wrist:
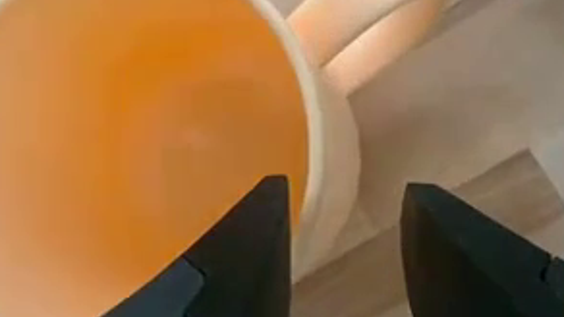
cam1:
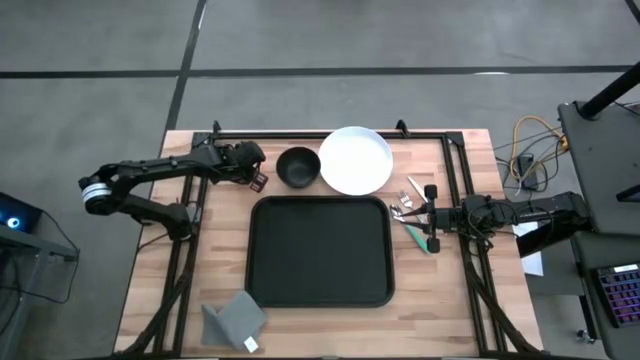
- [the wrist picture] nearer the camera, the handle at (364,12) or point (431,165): the handle at (364,12)
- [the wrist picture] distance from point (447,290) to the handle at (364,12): 6.6 cm
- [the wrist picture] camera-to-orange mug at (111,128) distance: 17.5 cm
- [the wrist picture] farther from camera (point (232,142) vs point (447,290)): point (232,142)
